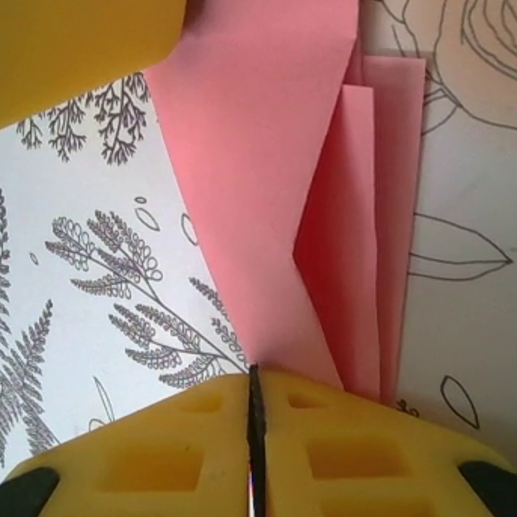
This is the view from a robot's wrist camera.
> What distance is the pink paper at (338,231) from the camera at in inches? Just the number.
3.1
> The pink paper at (338,231) — real length in inches? Just the number.
1.4
